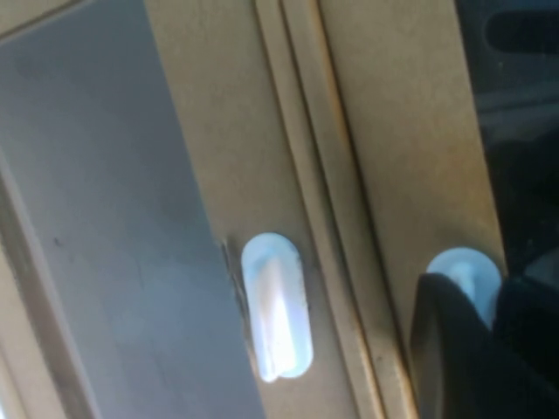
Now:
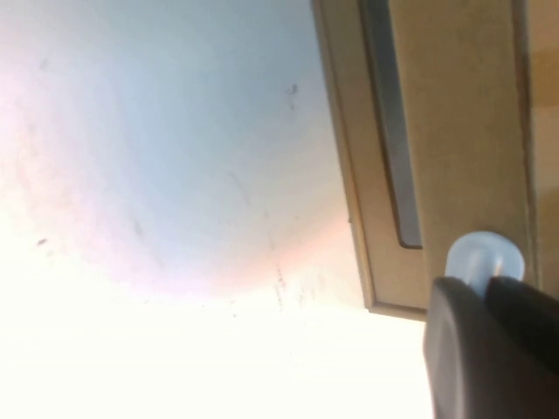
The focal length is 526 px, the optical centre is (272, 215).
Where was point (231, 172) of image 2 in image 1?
out of view
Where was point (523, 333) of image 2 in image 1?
on the gripper
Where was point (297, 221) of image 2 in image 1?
out of view
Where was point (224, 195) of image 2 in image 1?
out of view
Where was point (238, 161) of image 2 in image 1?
out of view
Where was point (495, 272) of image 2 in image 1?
moved
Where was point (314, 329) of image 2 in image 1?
out of view
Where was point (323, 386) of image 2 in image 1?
out of view
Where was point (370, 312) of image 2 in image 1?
out of view
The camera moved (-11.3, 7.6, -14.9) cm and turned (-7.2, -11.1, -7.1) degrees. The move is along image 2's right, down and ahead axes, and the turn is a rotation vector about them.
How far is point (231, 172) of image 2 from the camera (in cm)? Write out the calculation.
In image 1: out of view, so can't triangulate
Estimated depth ≈ 28.4 cm
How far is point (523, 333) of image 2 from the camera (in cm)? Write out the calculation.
In image 1: it moves with the camera, so can't triangulate
Estimated depth ≈ 9.9 cm
